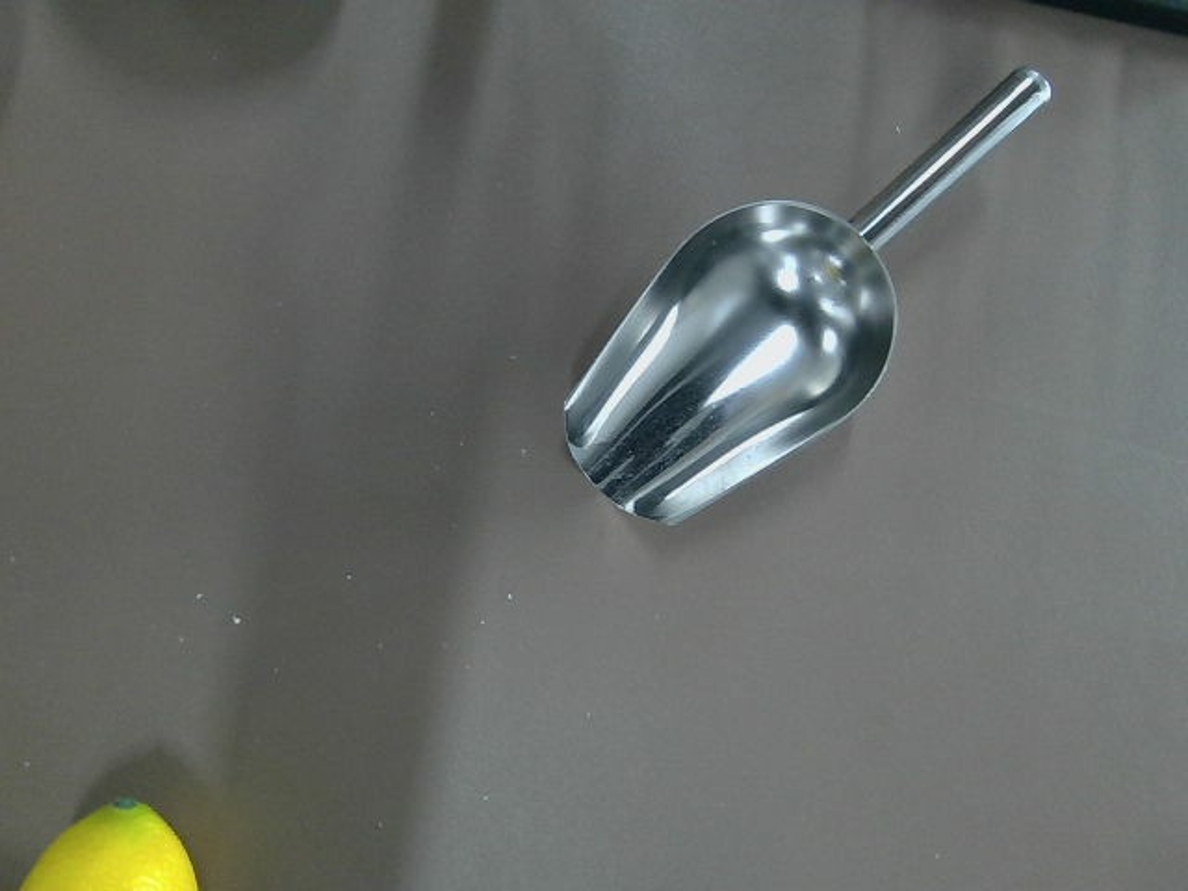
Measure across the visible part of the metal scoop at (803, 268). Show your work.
True size ≈ 8.2 cm
Opposite edges: (733, 209), (890, 340)
Size in the image = √((890 - 733)² + (340 - 209)²) = 204 px
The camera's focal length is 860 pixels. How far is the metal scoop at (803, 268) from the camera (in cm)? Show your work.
Depth = focal length · true size / size in the image = 860 · 8.2 / 204 = 34.6 cm
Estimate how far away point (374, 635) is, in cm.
37.4
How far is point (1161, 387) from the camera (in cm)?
39.0
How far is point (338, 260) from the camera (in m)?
0.381
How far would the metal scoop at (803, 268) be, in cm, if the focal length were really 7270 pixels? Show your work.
Depth = focal length · true size / size in the image = 7270 · 8.2 / 204 = 292.2 cm
